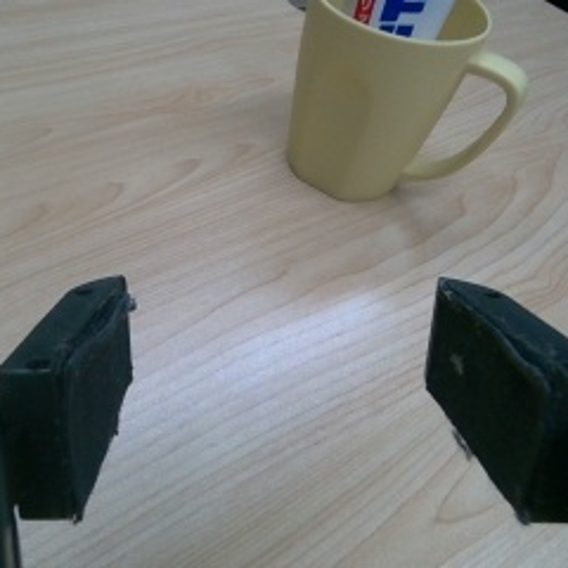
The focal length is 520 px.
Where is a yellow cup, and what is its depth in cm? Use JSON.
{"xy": [377, 79], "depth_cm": 23.4}
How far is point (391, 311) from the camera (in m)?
0.257
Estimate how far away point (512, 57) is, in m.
0.439
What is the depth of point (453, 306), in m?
0.091
